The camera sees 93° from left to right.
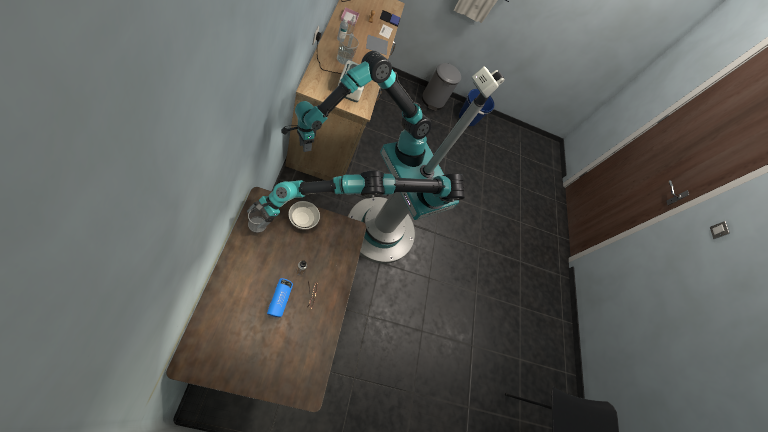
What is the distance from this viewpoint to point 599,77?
330.9cm

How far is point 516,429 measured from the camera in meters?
2.468

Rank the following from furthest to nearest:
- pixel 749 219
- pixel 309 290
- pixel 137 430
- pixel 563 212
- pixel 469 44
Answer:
pixel 563 212, pixel 469 44, pixel 749 219, pixel 309 290, pixel 137 430

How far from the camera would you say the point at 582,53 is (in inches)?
124.17

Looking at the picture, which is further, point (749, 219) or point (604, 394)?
point (604, 394)

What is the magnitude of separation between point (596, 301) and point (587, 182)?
1157 millimetres

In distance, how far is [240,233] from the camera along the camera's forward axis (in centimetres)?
171.2

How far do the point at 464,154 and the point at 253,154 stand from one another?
7.528ft

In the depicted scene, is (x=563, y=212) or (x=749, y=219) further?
(x=563, y=212)

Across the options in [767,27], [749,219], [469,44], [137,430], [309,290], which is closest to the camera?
[137,430]

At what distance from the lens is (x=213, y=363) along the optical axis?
144.9 cm

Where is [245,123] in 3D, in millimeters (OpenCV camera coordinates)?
(-510, -340, 1347)

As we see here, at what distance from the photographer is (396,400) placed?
2312 millimetres

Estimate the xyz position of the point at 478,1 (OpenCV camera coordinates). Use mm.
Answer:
(744, -1688, 2882)

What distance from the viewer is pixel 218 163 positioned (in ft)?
3.906

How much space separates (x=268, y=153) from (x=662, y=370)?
2.652 m

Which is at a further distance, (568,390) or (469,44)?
(469,44)

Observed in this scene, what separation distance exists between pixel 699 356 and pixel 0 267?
2843 millimetres

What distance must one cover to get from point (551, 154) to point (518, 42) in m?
1.265

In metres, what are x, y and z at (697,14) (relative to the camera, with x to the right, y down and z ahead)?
(2.345, -1.507, 2.739)

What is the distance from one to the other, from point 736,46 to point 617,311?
1.945 m

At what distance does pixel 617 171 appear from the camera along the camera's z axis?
310.5cm

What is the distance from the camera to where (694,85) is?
8.679 feet
